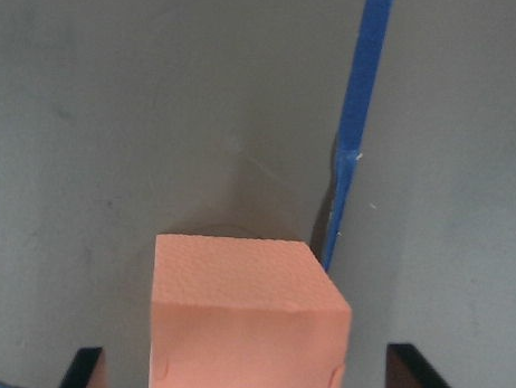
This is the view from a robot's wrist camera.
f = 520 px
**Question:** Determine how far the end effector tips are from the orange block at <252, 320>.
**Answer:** ~2.0 centimetres

